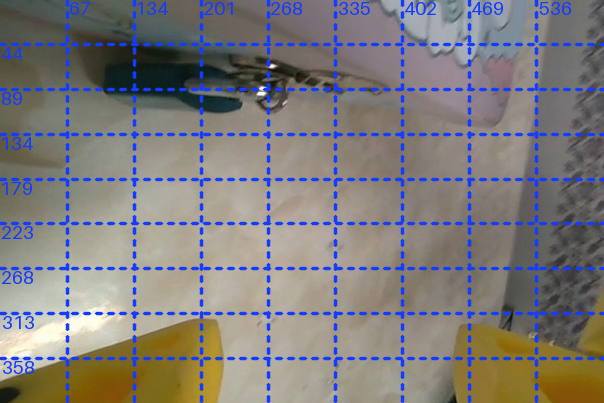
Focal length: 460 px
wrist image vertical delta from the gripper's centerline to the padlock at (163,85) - up by 45 millimeters
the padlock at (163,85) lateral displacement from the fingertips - left by 41 millimeters
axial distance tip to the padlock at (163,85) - 35 millimeters
